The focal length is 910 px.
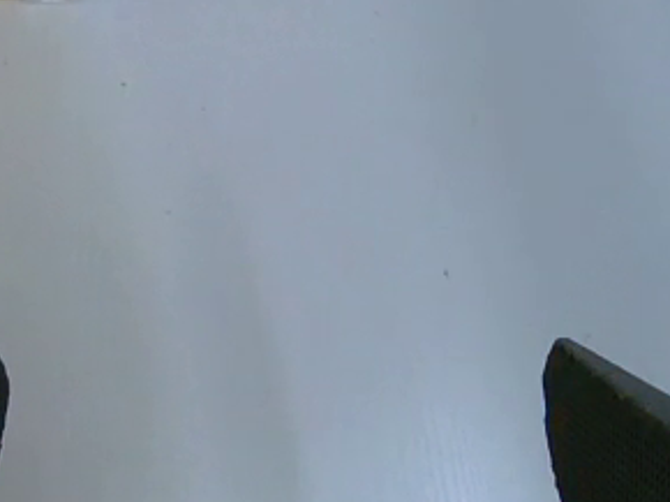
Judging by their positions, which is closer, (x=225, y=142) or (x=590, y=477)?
(x=590, y=477)

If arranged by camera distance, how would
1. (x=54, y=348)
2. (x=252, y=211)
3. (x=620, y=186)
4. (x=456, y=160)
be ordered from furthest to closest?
(x=620, y=186) → (x=456, y=160) → (x=252, y=211) → (x=54, y=348)

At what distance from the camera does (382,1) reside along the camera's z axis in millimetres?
465

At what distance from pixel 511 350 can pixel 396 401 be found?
0.069m

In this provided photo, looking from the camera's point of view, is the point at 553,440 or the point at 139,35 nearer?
the point at 553,440

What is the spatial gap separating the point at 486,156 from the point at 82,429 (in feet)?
0.795

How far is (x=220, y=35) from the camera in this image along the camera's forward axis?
41.5cm

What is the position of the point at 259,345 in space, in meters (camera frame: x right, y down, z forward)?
(-0.032, 0.039, 0.377)

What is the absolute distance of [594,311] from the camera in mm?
462

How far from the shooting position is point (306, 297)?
393 mm

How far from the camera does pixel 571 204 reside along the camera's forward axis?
1.568ft

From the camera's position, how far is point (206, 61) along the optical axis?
1.339ft

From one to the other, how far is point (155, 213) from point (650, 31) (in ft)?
1.097

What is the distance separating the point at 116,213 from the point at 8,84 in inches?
2.73

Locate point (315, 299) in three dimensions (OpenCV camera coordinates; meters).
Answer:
(-0.009, 0.021, 0.395)

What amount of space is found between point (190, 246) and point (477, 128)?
0.559 feet

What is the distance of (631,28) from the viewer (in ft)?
1.776

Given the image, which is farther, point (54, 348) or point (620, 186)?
point (620, 186)

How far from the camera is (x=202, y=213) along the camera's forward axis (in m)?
0.384

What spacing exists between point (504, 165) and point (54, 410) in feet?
0.835

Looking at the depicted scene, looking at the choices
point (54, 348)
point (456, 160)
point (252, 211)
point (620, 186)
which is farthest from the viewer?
point (620, 186)

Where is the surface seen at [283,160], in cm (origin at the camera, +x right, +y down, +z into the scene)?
(-2.4, -4.1, 40.9)

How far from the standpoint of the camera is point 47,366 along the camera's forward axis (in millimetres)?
336
